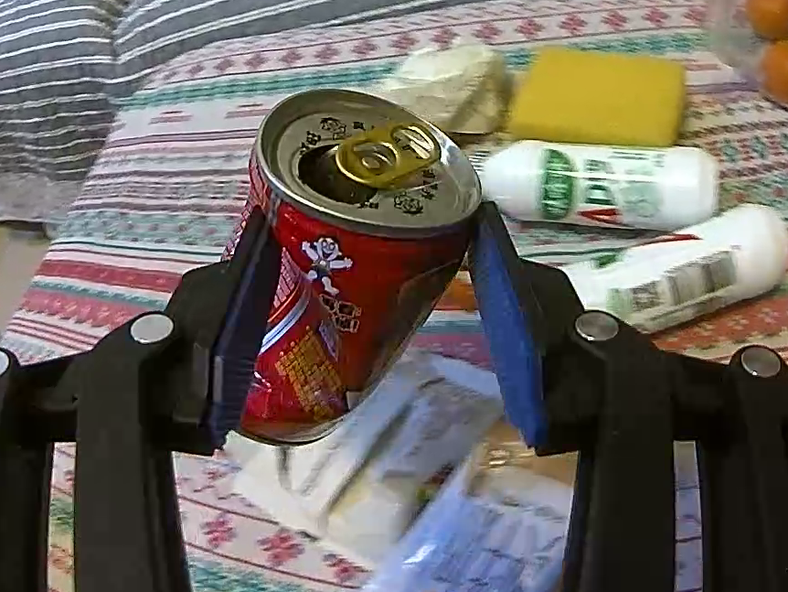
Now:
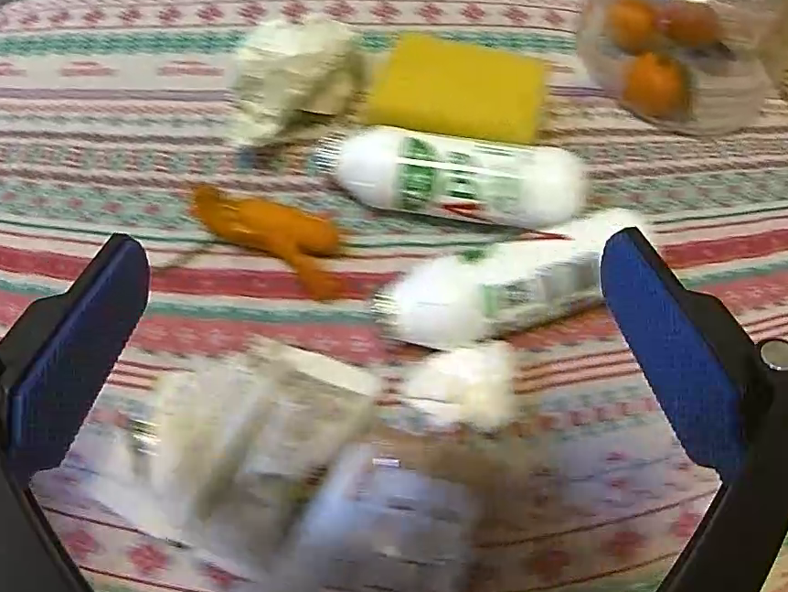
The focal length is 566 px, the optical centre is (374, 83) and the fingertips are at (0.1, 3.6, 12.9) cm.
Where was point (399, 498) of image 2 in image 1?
[508, 495]
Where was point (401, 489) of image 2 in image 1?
[512, 487]
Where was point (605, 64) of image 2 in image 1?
[740, 57]
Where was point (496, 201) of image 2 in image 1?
[630, 205]
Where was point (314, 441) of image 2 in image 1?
[445, 441]
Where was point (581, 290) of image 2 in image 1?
[713, 290]
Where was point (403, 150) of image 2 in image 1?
[542, 162]
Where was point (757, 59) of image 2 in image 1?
out of view
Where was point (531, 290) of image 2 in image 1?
[660, 292]
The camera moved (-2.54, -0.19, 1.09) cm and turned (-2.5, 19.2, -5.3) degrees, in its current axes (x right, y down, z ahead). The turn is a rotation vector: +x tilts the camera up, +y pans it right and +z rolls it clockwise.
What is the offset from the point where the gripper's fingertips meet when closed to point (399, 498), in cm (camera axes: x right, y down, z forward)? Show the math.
Match in image 1: (508, 495)
Lens distortion: too large to triangulate
Estimated depth ~ 13.8 cm
Right of the camera ~ 0.8 cm
Down from the camera ~ 12.6 cm
From the fingertips = (right, down, depth) - fingertips = (0.8, 12.6, 13.8) - (0.1, 3.6, 12.9) = (0.7, 9.0, 0.9) cm
Between the fingers? no
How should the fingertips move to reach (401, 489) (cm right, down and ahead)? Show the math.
Match in image 1: (512, 487)
Lens distortion: too large to triangulate
Estimated depth ~ 14.0 cm
Right of the camera ~ 0.8 cm
Down from the camera ~ 12.4 cm
From the fingertips = (right, down, depth) - fingertips = (0.8, 12.4, 14.0) - (0.1, 3.6, 12.9) = (0.7, 8.8, 1.1) cm
Between the fingers? no
